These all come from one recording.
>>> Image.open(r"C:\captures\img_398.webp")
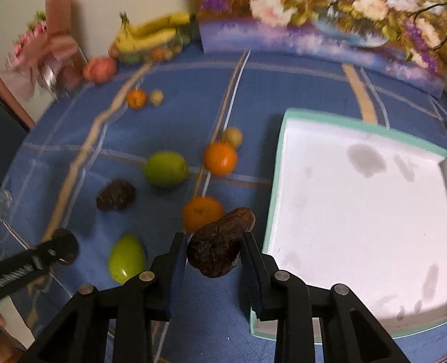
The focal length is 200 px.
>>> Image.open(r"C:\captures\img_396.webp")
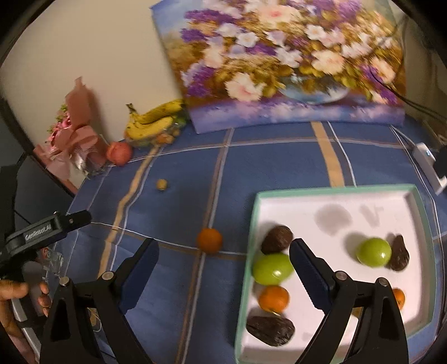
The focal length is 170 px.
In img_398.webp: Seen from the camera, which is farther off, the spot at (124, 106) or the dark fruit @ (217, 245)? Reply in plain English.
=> Comparing how far the spot at (124, 106) and the dark fruit @ (217, 245) are from the camera, the farther is the spot at (124, 106).
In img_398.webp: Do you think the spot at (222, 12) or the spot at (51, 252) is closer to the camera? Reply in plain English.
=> Of the spot at (222, 12) and the spot at (51, 252), the one in front from the camera's view is the spot at (51, 252).
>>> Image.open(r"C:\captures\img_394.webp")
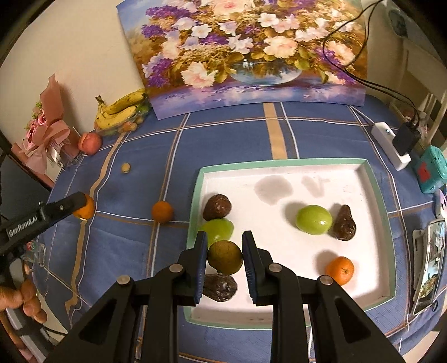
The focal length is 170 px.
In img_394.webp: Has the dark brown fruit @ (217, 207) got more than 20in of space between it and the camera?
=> No
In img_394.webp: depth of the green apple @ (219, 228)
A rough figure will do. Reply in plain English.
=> The picture puts the green apple @ (219, 228) at a depth of 8in.
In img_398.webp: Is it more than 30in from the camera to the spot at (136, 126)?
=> No
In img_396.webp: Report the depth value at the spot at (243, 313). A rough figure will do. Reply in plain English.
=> Relative to the camera, the spot at (243, 313) sits at a depth of 6in.
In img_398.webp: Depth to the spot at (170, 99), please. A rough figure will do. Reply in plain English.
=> The spot at (170, 99) appears at a camera distance of 12in.
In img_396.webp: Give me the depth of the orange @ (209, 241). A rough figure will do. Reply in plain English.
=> The camera is separated from the orange @ (209, 241) by 9in.
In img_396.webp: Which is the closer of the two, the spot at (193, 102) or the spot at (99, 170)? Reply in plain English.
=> Of the two, the spot at (193, 102) and the spot at (99, 170), the one nearest the camera is the spot at (193, 102).
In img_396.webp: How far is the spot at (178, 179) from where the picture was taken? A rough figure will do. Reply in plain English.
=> Seen from the camera, the spot at (178, 179) lies at a depth of 14in.
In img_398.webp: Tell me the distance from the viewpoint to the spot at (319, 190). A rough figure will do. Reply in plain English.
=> The depth at the spot at (319, 190) is 8in.
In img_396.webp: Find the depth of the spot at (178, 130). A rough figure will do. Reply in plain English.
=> The estimated depth of the spot at (178, 130) from the camera is 18in.
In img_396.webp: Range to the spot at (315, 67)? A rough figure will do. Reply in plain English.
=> The z-distance from the camera to the spot at (315, 67) is 10in.
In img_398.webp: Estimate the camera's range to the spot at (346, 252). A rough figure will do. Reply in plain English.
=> Measured from the camera, the spot at (346, 252) is 6in away.
